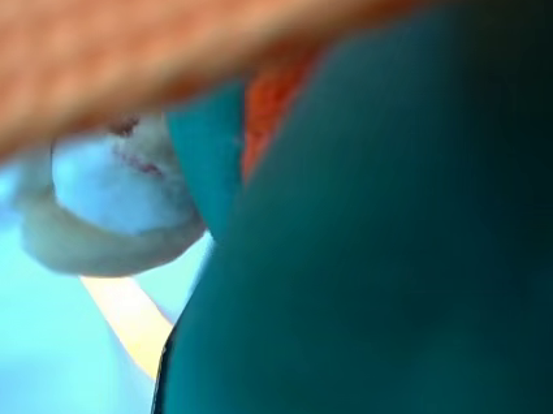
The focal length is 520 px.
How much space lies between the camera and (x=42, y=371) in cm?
26.0

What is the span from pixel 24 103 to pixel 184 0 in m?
0.019

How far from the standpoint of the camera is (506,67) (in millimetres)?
60

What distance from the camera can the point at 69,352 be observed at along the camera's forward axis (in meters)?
0.267

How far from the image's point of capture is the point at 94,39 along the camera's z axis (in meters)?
0.049

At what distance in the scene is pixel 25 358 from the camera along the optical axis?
0.266m

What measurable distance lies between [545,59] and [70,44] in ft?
0.173

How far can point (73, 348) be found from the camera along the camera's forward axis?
0.269 metres

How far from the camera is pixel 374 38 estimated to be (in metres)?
0.062

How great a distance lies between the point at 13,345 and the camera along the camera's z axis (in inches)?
10.71

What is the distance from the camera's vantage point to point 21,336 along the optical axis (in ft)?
0.907

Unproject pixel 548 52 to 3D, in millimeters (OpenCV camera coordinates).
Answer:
(31, -18, 60)

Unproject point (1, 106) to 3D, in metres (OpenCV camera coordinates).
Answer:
(-0.027, -0.010, 0.047)

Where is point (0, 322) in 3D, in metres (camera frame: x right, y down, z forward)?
(-0.157, 0.066, 0.284)
